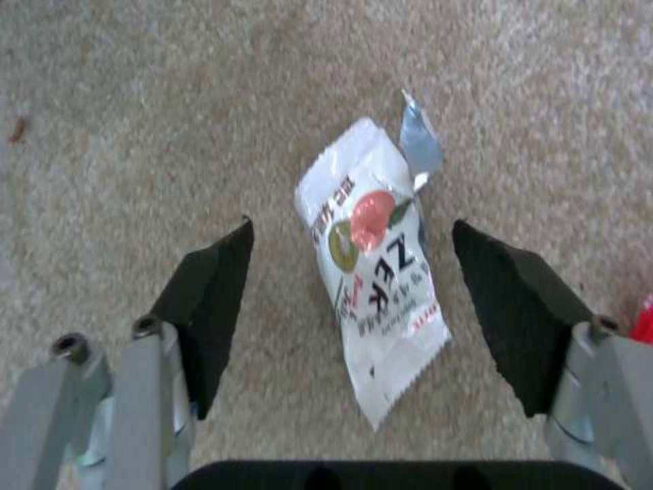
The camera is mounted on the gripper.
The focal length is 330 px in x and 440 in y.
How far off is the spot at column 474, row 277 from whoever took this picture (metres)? 0.122m
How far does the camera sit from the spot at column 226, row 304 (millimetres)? 108mm
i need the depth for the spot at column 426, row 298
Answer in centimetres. 12.5cm
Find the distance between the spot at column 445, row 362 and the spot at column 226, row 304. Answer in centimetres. 9.4cm
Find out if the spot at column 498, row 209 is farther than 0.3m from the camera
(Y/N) N
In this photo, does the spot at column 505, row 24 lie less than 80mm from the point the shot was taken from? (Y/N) N
